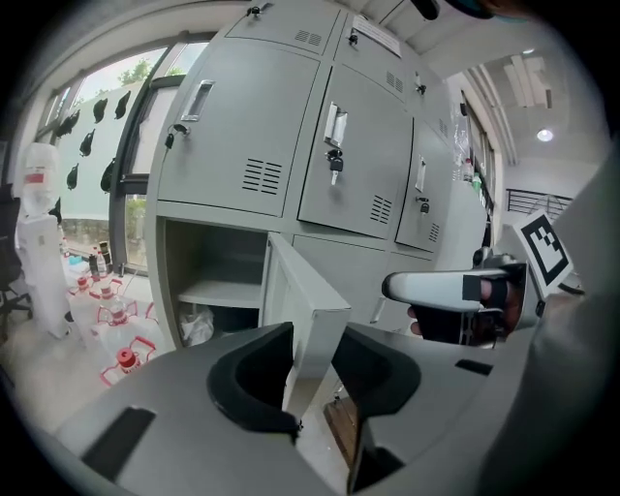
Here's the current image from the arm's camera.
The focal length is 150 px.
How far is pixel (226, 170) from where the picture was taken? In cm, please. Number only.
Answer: 23.4
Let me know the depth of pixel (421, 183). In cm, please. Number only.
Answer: 36.8
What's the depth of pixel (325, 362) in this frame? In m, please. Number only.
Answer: 0.080
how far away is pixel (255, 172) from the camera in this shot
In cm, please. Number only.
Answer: 25.2
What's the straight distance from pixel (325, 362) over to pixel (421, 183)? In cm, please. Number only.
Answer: 52.7
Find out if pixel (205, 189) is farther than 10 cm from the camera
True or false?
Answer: True.
